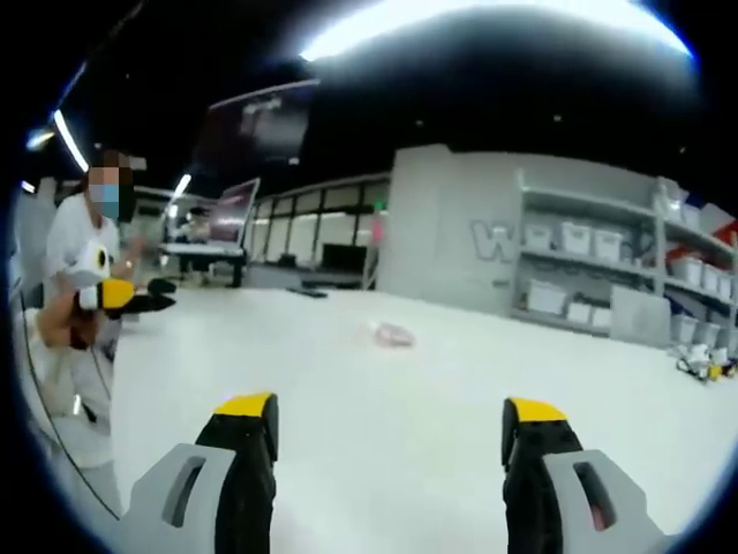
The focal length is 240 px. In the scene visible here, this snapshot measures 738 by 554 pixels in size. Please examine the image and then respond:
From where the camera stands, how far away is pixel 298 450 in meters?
0.15

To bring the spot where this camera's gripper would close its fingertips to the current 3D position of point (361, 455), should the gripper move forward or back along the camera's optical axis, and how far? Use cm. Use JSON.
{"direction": "forward", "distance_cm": 2.9}

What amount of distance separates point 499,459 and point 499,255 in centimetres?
278.0

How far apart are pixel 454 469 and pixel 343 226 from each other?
456.2 centimetres

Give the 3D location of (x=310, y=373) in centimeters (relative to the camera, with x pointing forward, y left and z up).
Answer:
(28.6, 9.3, -10.7)

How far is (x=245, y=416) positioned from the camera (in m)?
0.08

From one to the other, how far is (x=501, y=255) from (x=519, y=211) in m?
0.78

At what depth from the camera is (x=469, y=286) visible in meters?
2.73

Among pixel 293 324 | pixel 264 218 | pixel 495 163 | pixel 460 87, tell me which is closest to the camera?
pixel 293 324

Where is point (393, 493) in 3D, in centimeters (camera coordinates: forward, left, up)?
(12.0, -0.6, -13.6)

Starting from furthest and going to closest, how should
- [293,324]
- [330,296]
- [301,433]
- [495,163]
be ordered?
1. [495,163]
2. [330,296]
3. [293,324]
4. [301,433]

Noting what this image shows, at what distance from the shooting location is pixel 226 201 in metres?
0.79

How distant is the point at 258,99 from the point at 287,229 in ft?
15.32

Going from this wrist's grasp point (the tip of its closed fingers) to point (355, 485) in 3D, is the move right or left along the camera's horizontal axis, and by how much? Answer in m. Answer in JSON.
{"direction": "left", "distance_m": 0.031}

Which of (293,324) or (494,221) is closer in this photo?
(293,324)

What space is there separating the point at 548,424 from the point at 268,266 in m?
3.00

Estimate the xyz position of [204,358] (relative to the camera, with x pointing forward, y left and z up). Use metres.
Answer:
(0.243, 0.232, -0.090)

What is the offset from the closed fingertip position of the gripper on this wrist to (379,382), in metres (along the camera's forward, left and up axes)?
(0.165, 0.017, -0.063)

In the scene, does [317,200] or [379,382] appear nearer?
[379,382]

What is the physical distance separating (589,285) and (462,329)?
8.025 ft

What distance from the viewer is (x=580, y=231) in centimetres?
156.0

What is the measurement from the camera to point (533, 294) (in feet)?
6.75

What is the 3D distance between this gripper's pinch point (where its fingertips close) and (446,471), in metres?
0.09

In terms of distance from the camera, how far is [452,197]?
112.23 inches

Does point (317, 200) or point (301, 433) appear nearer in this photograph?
point (301, 433)

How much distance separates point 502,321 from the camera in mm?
921

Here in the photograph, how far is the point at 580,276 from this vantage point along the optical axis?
2.06 metres
